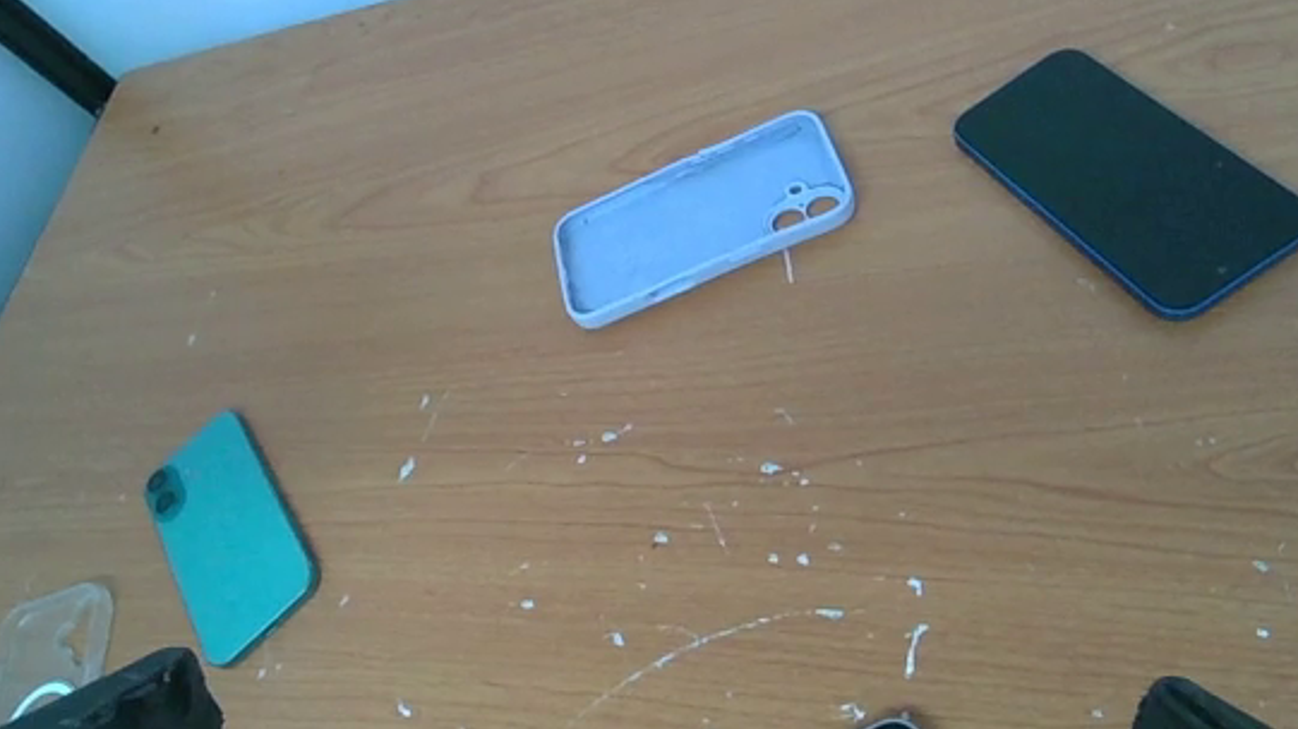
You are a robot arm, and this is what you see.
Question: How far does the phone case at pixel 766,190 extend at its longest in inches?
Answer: 6.1 in.

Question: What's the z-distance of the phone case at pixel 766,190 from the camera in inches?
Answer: 18.6 in.

